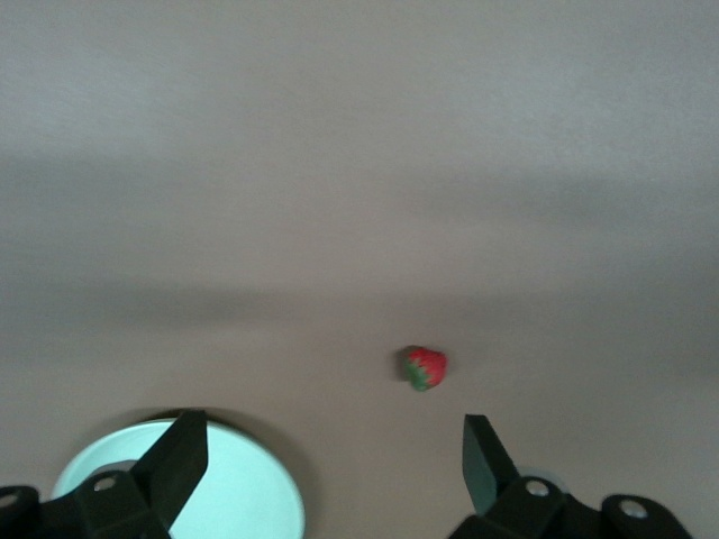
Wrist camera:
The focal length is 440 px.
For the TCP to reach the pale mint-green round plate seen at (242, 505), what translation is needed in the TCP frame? Go 9.6 centimetres to the left, 15.9 centimetres down and 20.1 centimetres forward.
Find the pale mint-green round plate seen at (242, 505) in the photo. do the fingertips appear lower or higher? The fingertips are higher in the photo.
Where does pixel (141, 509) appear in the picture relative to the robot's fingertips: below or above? Pixel (141, 509) appears below the robot's fingertips in the picture.
